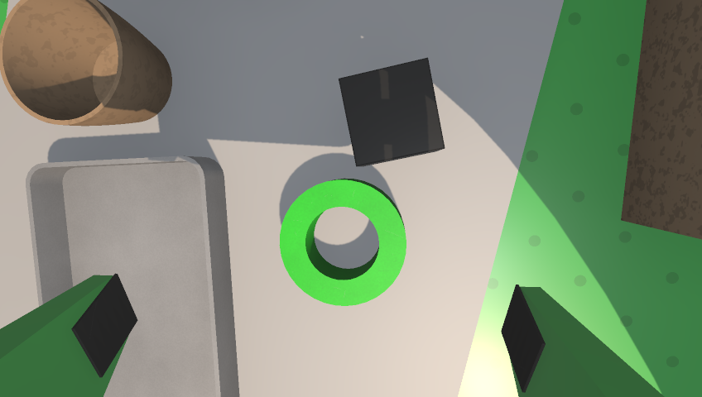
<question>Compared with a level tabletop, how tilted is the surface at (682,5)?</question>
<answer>90°</answer>
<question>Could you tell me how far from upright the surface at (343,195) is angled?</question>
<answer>90°</answer>
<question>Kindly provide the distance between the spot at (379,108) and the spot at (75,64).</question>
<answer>146 mm</answer>
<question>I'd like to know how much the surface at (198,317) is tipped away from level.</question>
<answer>0°</answer>
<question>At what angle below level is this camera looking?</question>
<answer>82°</answer>
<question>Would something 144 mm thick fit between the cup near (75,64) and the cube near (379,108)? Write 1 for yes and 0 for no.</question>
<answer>0</answer>
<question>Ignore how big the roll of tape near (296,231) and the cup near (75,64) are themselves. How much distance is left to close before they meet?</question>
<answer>78 mm</answer>
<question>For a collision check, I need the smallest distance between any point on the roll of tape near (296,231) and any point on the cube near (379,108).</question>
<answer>6 mm</answer>
